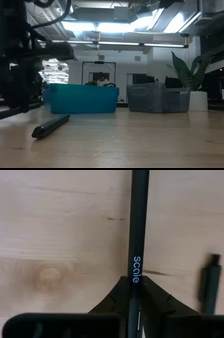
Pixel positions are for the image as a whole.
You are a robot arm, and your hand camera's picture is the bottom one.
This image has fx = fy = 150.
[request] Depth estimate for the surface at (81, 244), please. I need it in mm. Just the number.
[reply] 108
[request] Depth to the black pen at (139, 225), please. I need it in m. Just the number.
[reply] 0.088
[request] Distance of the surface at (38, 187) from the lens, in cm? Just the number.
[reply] 9.8
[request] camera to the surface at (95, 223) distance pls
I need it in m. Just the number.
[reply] 0.106
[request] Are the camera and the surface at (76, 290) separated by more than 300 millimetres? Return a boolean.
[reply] false
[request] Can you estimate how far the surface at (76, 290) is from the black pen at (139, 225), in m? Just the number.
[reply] 0.067
